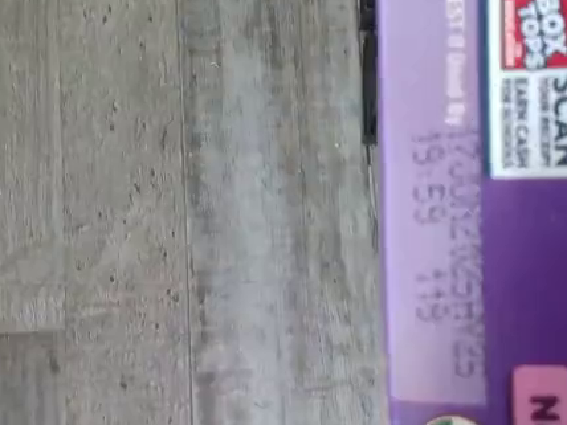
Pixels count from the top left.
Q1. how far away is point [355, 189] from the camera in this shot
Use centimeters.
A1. Approx. 37.4 cm

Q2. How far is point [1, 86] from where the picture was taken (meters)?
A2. Approx. 0.384 m

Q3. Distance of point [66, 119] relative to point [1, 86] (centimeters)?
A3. Approx. 3.4 cm

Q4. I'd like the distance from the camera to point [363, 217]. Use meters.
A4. Approx. 0.373 m

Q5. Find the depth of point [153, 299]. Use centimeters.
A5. Approx. 37.3 cm

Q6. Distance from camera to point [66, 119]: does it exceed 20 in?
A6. No

